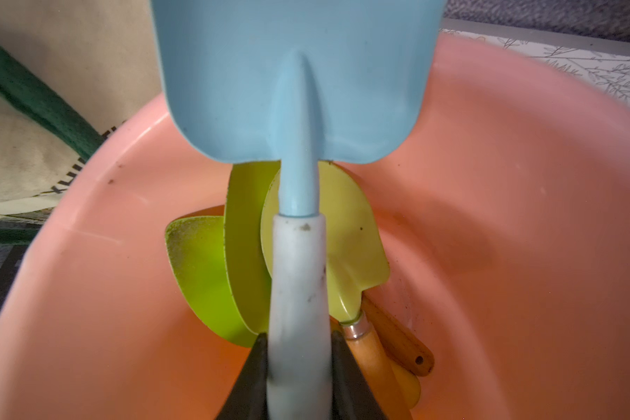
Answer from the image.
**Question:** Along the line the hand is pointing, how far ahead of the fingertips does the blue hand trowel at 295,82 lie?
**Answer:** 0.5 inches

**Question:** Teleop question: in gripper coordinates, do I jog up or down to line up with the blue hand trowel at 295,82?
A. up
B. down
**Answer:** A.

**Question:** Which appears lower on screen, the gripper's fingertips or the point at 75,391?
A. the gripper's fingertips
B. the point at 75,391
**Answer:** B.

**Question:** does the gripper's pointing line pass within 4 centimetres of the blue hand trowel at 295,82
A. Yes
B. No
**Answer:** B.

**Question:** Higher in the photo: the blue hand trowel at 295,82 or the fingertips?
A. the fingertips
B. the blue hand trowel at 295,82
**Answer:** B.

